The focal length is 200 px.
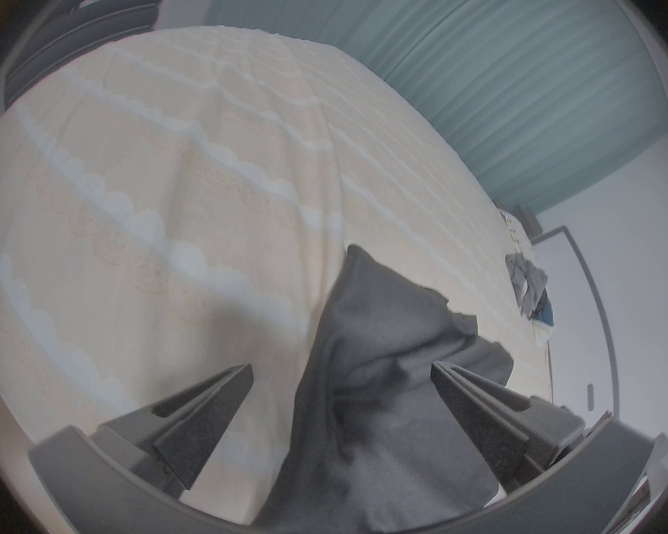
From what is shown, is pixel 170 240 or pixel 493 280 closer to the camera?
pixel 170 240

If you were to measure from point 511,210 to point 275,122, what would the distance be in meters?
2.14

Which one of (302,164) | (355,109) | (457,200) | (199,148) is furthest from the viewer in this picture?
(457,200)

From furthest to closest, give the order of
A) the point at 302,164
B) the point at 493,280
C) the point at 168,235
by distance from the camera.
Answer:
the point at 493,280 > the point at 302,164 > the point at 168,235

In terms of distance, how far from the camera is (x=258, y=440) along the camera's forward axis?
2.83 inches

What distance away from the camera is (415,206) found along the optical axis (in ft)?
0.82

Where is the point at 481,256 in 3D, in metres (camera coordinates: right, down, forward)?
(0.325, -0.025, 0.365)

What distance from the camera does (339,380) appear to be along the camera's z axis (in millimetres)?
92

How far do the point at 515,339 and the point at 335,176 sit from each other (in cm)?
56.1

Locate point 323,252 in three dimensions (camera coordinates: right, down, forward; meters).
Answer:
(-0.007, -0.009, 0.131)

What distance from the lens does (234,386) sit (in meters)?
0.07

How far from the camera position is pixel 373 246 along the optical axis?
16.8 cm

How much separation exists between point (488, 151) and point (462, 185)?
1.03 m

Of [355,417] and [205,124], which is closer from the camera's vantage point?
[355,417]

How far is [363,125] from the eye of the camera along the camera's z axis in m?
0.27

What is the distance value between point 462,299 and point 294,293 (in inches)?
9.38

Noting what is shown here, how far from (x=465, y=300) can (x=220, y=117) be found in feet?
1.15

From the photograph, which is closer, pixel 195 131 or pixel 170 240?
pixel 170 240

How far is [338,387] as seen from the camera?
0.300 ft

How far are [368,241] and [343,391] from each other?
11.7 cm

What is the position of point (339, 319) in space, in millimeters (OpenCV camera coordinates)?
(3, 27, 99)

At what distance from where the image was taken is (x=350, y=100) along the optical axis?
0.31 m

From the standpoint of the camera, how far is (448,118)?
39.75 inches
